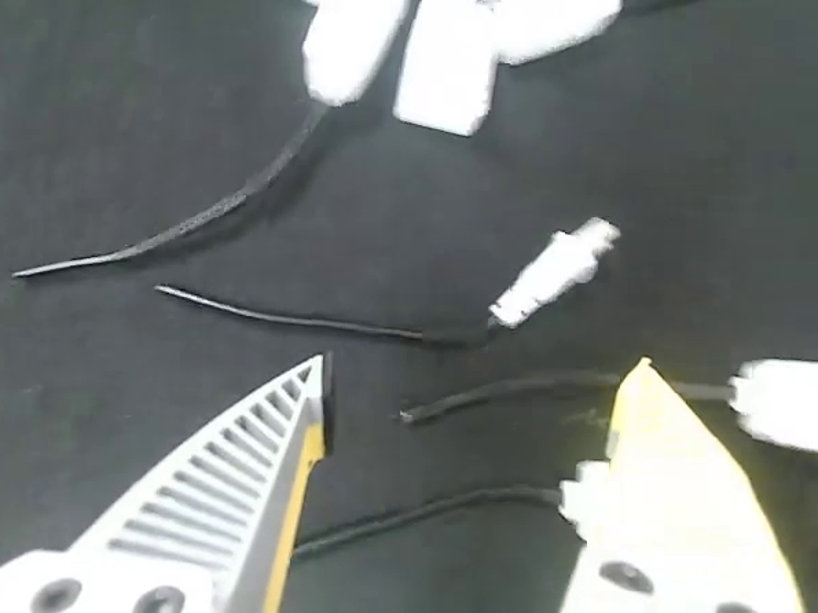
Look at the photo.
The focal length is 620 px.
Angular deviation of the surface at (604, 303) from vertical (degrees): 90
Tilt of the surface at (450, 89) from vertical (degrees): 59
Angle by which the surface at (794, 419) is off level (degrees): 14
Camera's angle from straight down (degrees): 16
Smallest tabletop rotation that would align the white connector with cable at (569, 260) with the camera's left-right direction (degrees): 44
